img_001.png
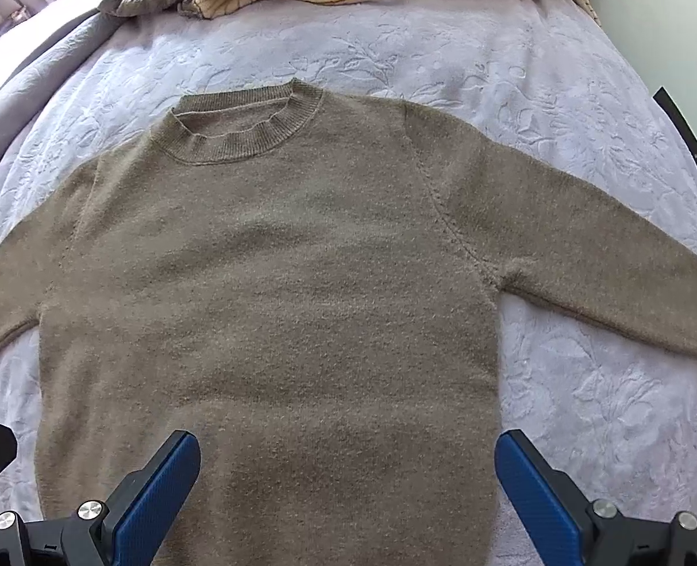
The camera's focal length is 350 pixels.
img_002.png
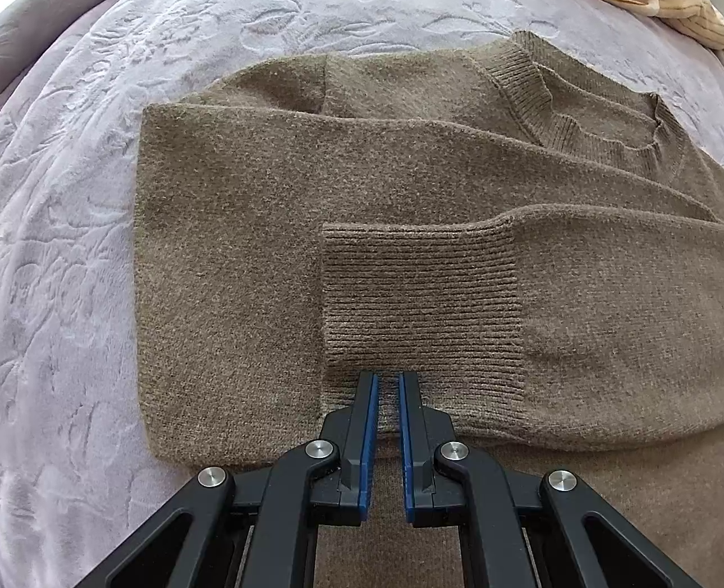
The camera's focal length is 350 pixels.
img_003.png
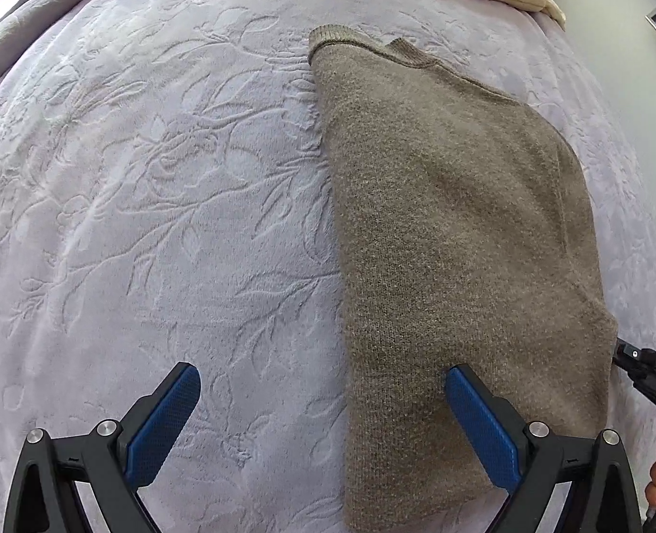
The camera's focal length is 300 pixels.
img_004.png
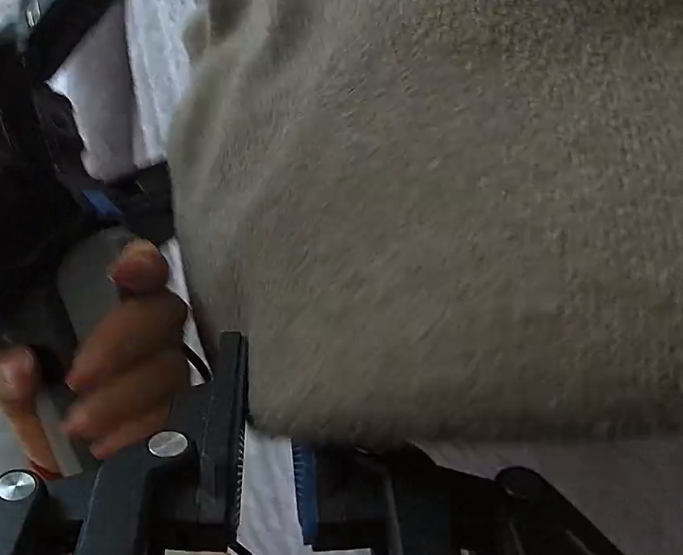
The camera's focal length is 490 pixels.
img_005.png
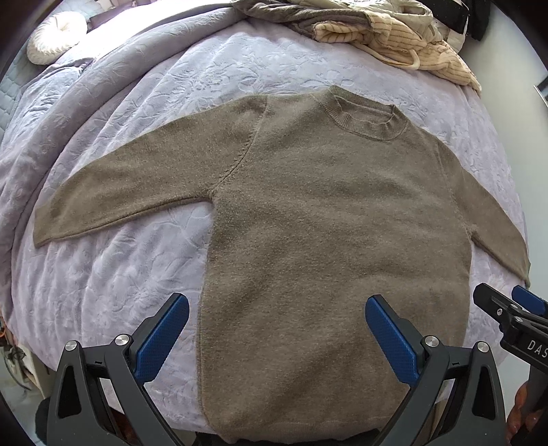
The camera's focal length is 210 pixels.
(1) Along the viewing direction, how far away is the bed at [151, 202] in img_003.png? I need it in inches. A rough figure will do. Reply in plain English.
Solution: Roughly 6 inches from the viewpoint.
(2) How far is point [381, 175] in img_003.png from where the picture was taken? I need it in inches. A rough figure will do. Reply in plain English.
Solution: It's roughly 5 inches from the lens.
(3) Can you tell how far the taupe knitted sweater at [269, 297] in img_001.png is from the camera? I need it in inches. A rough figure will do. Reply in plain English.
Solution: Close to 10 inches.
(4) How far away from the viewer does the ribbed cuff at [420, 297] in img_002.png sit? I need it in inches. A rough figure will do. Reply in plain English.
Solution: It's 5 inches away.
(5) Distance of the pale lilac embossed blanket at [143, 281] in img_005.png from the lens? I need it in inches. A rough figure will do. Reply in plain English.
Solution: Estimated at 9 inches.
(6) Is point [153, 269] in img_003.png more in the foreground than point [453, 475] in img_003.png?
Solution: nope
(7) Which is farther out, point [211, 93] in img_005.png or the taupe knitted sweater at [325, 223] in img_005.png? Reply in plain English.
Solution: Point [211, 93] in img_005.png is the farther one.
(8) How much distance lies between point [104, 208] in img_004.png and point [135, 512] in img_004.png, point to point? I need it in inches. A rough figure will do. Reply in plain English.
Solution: The distance is about 5 inches.
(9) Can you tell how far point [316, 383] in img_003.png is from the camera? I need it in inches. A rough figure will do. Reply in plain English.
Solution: The depth is 6 inches.
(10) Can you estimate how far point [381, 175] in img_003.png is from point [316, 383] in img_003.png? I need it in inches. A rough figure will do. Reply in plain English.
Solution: They're about 4 inches apart.
